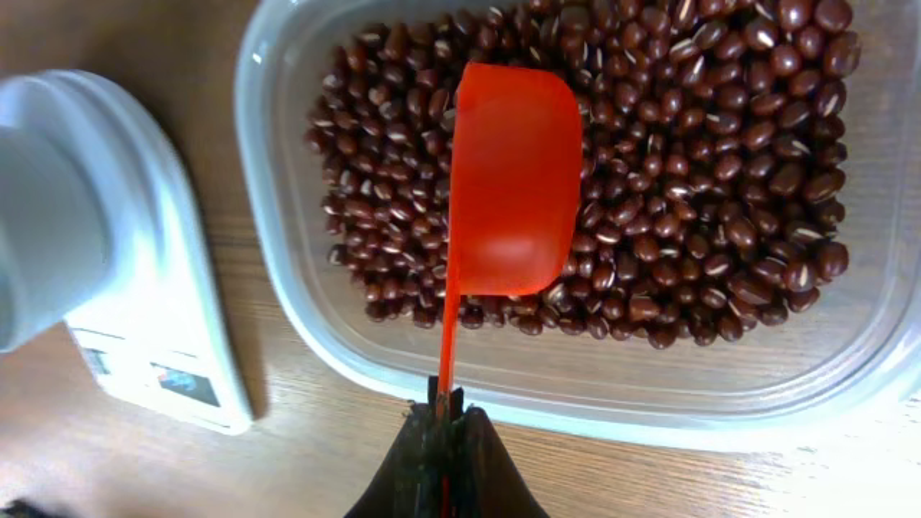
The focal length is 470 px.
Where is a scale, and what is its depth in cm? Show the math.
Position in the image: (146, 321)
Endpoints: (71, 71), (162, 412)
Size in the image = √((162 - 71)² + (412 - 71)²) = 353 px
Real size ≈ 22.4 cm
Depth = focal length · real size / size in the image = 470 · 22.4 / 353 = 29.8 cm
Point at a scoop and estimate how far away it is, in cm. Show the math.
Position in the image: (515, 163)
Endpoints: (450, 234), (569, 241)
Size in the image = √((569 - 450)² + (241 - 234)²) = 119 px
Real size ≈ 2.7 cm
Depth = focal length · real size / size in the image = 470 · 2.7 / 119 = 10.7 cm
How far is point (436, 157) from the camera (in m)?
0.14
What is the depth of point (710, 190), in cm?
11.8
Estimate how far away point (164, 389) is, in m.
0.31
